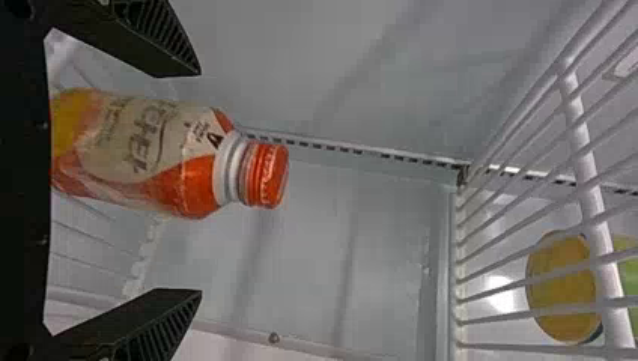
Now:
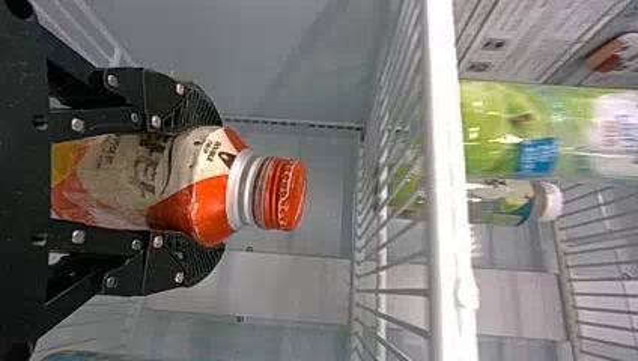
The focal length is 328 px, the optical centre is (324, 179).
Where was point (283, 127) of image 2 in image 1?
[343, 154]
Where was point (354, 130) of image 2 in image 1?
[448, 167]
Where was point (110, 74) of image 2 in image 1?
moved
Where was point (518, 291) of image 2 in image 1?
out of view
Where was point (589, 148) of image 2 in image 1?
out of view
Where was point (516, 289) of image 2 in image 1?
out of view
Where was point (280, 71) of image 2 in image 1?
[364, 58]
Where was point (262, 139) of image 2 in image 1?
[308, 170]
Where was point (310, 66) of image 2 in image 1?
[419, 51]
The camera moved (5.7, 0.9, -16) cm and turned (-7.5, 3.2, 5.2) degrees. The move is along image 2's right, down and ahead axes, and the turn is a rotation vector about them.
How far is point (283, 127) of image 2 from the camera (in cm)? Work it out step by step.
Same point in image 1: (343, 154)
Lens distortion: small
Without the rotation = (343, 154) rotated by (7.5, -3.2, -5.2) degrees = (320, 109)
Disparity in x = 320 - 283 = 37 px
Pixels from centre = 320 - 324 = -4 px
Depth = (focal length * move right - pixels from centre * move ahead) / disparity = (328 * 5.7 - (-4) * (-16)) / 37 = (1869.6 - 64) / 37 = 1805.6 / 37 = 48.8 cm
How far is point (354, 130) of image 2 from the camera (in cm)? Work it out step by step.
Same point in image 1: (448, 167)
Lens distortion: small
Without the rotation = (448, 167) rotated by (7.5, -3.2, -5.2) degrees = (426, 114)
Disparity in x = 426 - 354 = 72 px
Pixels from centre = 426 - 324 = 102 px
Depth = (focal length * move right - pixels from centre * move ahead) / disparity = (328 * 5.7 - 102 * (-16)) / 72 = (1869.6 - (-1632)) / 72 = 3501.6 / 72 = 48.6 cm
